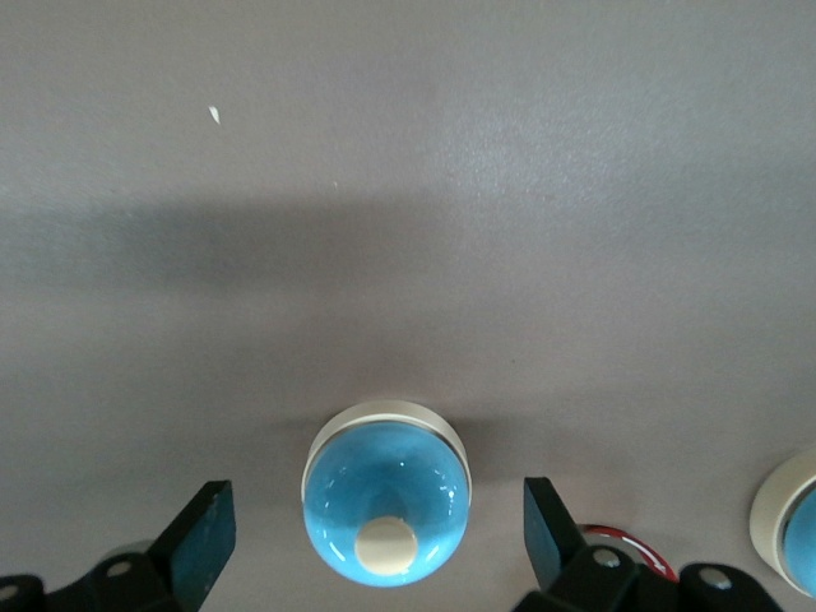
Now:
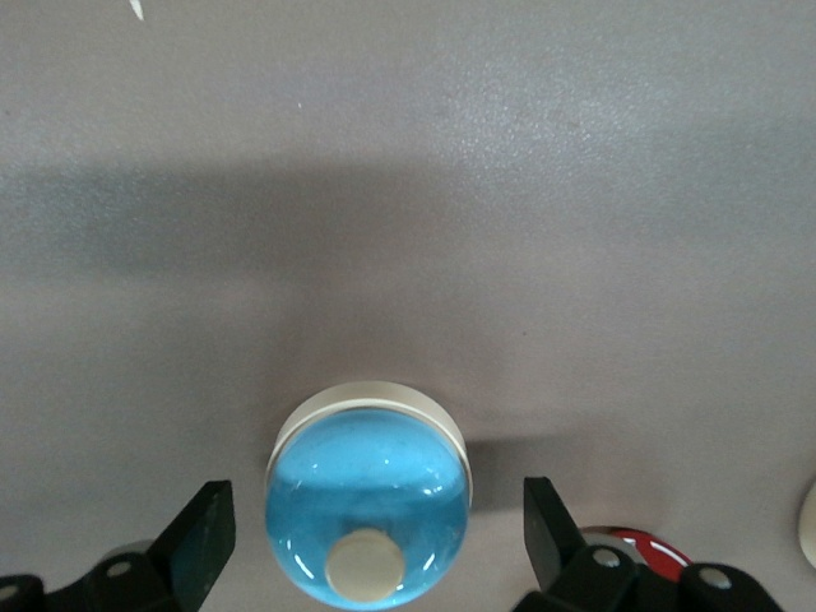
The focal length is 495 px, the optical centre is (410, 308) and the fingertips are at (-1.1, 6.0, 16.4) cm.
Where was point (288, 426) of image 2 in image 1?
[322, 436]
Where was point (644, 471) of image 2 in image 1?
[616, 476]
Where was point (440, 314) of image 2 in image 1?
[445, 345]
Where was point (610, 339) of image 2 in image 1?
[584, 366]
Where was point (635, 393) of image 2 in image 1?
[606, 410]
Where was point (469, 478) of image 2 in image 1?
[469, 480]
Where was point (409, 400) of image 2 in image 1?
[421, 416]
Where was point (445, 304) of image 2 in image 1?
[449, 337]
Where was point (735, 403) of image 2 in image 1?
[690, 419]
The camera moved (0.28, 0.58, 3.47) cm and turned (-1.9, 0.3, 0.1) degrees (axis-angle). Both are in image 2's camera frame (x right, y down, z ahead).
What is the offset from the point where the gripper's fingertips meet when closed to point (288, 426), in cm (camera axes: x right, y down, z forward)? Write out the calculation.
Same point in image 1: (322, 436)
Lens distortion: small
Corrected for the turn = (322, 436) rotated by (1.9, -0.3, -0.1) degrees = (320, 419)
Disparity in x = 320 − 288 = 32 px
Pixels from centre = 320 − 410 = -90 px
Depth = (focal length × move right − pixels from centre × move ahead) ÷ disparity = (495 × 0.28 − (-90) × 3.47) ÷ 32 = (138.6 − (-312.3)) ÷ 32 = 450.9 ÷ 32 = 14.1 cm
Right of the camera = (x − centre x) × depth ÷ focal length = (288 − 410) × 14.1 ÷ 495 = -3.5 cm
Down from the camera = (y − centre y) × depth ÷ focal length = (426 − 308) × 14.1 ÷ 495 = 3.4 cm
Offset = (right, down, depth) − fingertips = (-3.5, 3.4, 14.1) − (-1.1, 6.0, 16.4) = (-2.4, -2.6, -2.3) cm
Between the fingers? no
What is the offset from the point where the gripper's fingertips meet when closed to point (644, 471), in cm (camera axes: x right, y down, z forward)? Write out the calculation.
Same point in image 1: (616, 476)
Lens distortion: small
Corrected for the turn = (616, 476) rotated by (1.9, -0.3, -0.1) degrees = (611, 457)
Disparity in x = 611 − 644 = -33 px
Pixels from centre = 611 − 410 = 201 px
Depth = (focal length × move right − pixels from centre × move ahead) ÷ disparity = (495 × 0.28 − 201 × 3.47) ÷ (-33) = (138.6 − 697.47) ÷ (-33) = -558.87 ÷ (-33) = 16.9 cm
Right of the camera = (x − centre x) × depth ÷ focal length = (644 − 410) × 16.9 ÷ 495 = 8.0 cm
Down from the camera = (y − centre y) × depth ÷ focal length = (471 − 308) × 16.9 ÷ 495 = 5.6 cm
Offset = (right, down, depth) − fingertips = (8.0, 5.6, 16.9) − (-1.1, 6.0, 16.4) = (9.1, -0.4, 0.5) cm
Between the fingers? no
